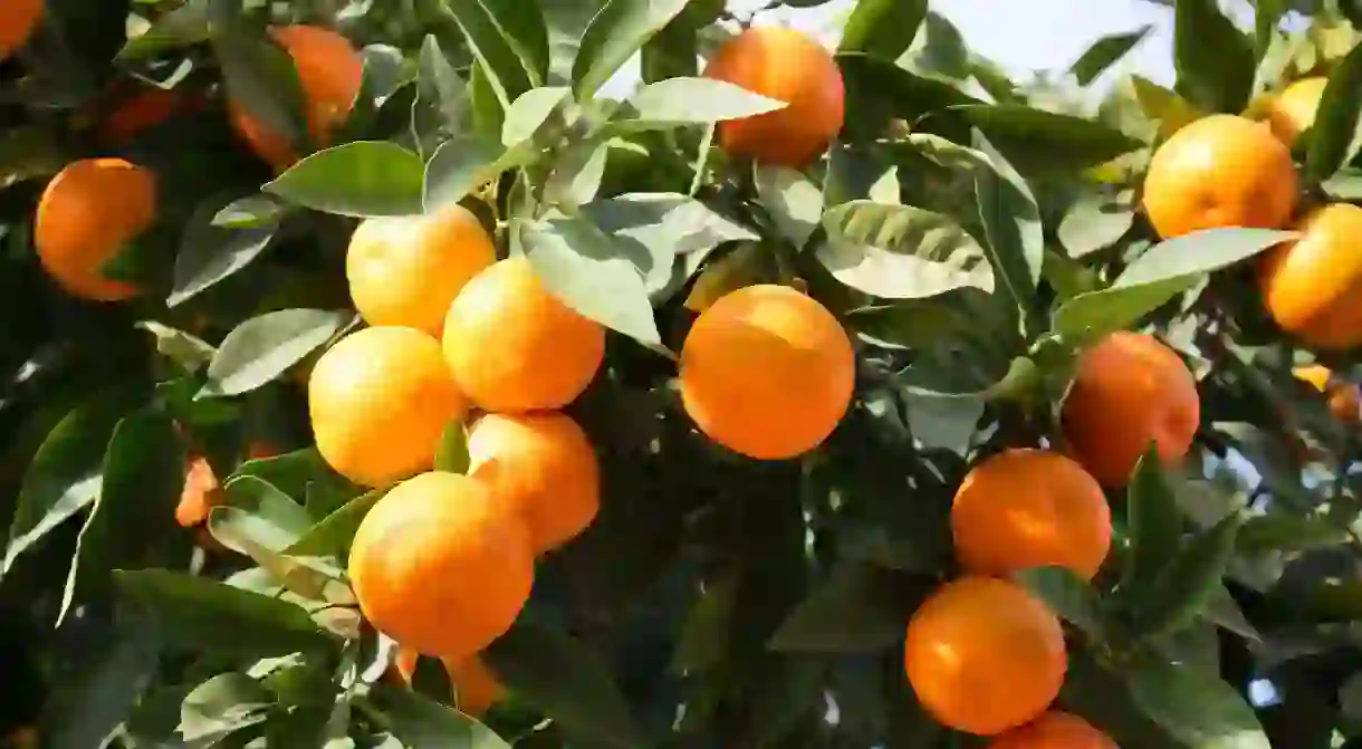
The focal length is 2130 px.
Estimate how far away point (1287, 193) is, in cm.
104.2
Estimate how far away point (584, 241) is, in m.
0.799
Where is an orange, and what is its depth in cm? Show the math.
Position in the image: (441, 565)
Endpoints: (382, 499), (502, 633)
Size in the image = √((502 − 382)² + (633 − 499)²) = 180 px
Real size ≈ 6.9 cm
Depth = focal length × real size / size in the image = 2130 × 6.9 / 180 = 81.7 cm
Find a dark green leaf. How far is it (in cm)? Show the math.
Position in the image: (221, 616)
Endpoints: (120, 588), (329, 645)
Size in the image = √((329 − 120)² + (645 − 588)²) = 217 px
Real size ≈ 8.9 cm
Depth = focal length × real size / size in the image = 2130 × 8.9 / 217 = 87.4 cm
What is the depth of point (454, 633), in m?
0.814
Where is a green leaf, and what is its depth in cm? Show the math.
Position in the image: (1159, 278)
Endpoints: (1053, 329), (1289, 232)
Size in the image = √((1289 − 1053)² + (329 − 232)²) = 255 px
Real size ≈ 10.1 cm
Depth = focal length × real size / size in the image = 2130 × 10.1 / 255 = 84.4 cm
